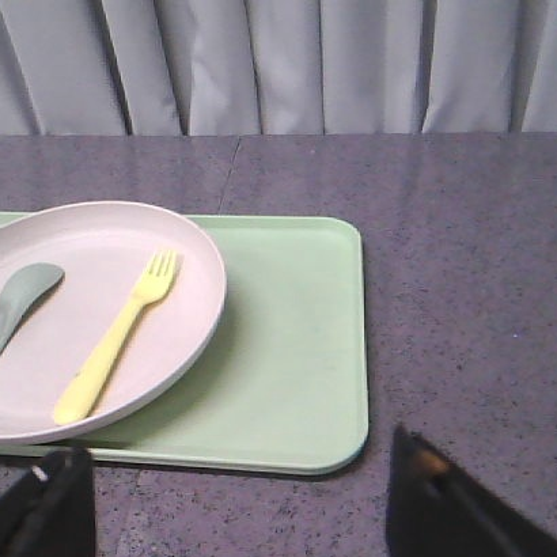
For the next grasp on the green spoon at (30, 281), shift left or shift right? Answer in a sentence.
I'd say left.
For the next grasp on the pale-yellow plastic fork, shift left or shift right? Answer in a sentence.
I'd say left.
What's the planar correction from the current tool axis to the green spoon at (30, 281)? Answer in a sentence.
Go 15.3cm to the left and 8.8cm down.
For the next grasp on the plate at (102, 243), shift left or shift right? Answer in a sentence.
I'd say left.
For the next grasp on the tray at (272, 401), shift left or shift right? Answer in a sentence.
I'd say right.
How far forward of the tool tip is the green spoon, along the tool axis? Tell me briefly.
38.7cm from the fingertips.
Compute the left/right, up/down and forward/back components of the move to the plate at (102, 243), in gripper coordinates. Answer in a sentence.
Go 10.3cm to the left, 6.7cm down and 42.2cm forward.
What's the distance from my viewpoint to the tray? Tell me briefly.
40.8cm or so.
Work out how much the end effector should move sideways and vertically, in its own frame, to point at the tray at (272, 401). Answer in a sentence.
To center the tray at (272, 401) on the tool axis, the gripper moves 2.5cm to the right and 12.4cm down.
